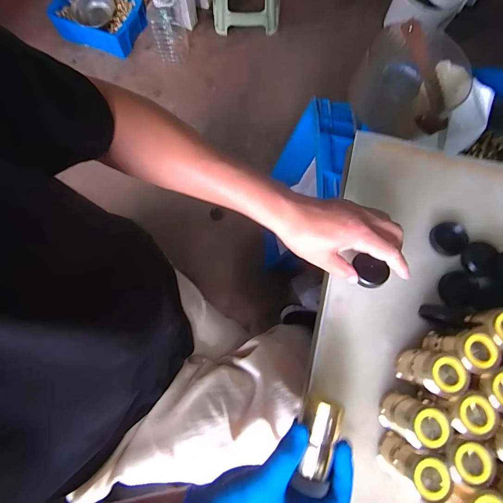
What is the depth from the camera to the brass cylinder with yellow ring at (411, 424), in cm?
32.1
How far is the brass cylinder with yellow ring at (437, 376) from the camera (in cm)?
33.5
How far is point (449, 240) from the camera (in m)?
0.392
